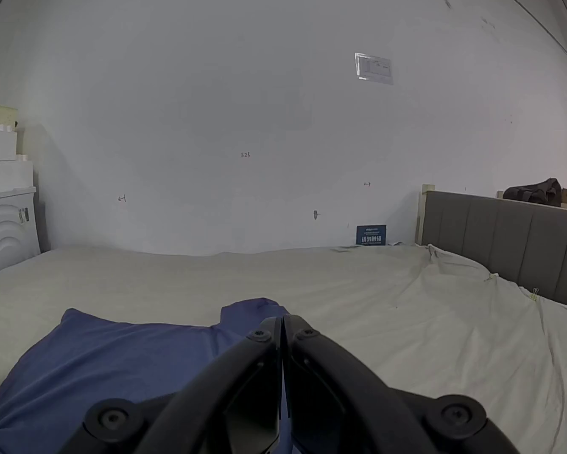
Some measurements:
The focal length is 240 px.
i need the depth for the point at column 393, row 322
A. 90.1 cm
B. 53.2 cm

B. 53.2 cm

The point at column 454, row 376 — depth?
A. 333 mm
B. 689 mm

A. 333 mm

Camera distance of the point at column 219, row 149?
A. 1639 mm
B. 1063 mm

B. 1063 mm

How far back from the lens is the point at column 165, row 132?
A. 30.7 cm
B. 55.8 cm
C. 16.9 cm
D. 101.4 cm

D. 101.4 cm

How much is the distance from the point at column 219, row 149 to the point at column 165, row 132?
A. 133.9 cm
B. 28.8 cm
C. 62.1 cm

B. 28.8 cm

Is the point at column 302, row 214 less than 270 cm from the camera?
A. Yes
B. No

A. Yes

